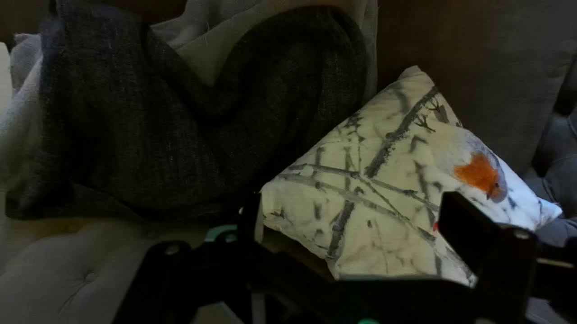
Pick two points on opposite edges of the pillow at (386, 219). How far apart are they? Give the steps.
True size ≈ 35.3 cm
Edges: (329, 267), (482, 142)
Size in the image = √((482 − 329)² + (267 − 142)²) = 198 px
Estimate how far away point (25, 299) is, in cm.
54.9
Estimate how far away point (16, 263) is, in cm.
59.1
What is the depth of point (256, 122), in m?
0.61
